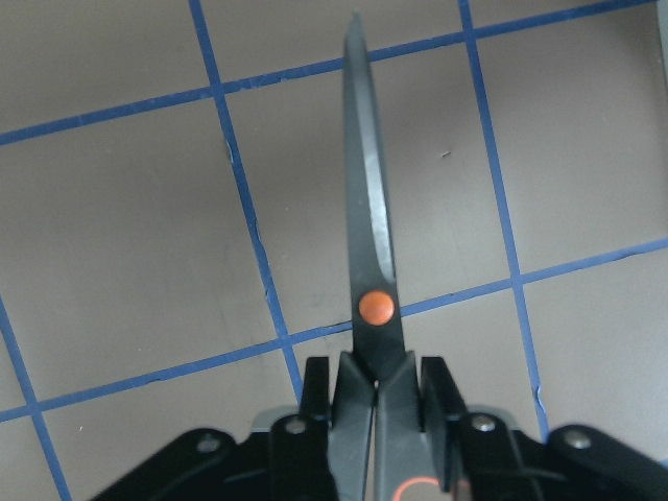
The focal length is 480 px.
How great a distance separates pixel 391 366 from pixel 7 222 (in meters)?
0.423

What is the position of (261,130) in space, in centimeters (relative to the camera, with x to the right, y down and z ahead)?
(-7.1, -10.9, 44.4)

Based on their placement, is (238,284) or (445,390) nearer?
(445,390)

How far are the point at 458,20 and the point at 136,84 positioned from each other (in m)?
0.303

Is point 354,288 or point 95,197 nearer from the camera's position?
point 354,288

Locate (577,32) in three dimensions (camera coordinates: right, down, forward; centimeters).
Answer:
(23.3, -21.1, 46.8)

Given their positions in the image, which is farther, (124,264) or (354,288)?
(124,264)

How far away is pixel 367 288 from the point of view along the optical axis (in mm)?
140

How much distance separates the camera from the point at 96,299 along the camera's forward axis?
43.7 cm

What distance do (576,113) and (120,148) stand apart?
17.06 inches

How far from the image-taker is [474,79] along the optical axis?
461 millimetres

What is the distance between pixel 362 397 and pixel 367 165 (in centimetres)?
6.6

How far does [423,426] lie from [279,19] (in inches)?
15.90

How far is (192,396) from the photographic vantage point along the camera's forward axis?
45.2 centimetres

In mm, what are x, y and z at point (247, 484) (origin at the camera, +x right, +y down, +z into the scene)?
(-20, 51, 105)

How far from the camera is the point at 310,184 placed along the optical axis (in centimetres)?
45.2

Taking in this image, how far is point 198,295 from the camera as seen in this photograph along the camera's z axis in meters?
0.447

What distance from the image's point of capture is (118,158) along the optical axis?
43.1cm

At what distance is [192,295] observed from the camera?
44.6cm

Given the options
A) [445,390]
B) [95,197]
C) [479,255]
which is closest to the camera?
[445,390]

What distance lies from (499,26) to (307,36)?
184mm

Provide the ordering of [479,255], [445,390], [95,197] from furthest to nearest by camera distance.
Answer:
[479,255]
[95,197]
[445,390]

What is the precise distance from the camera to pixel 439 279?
0.472m
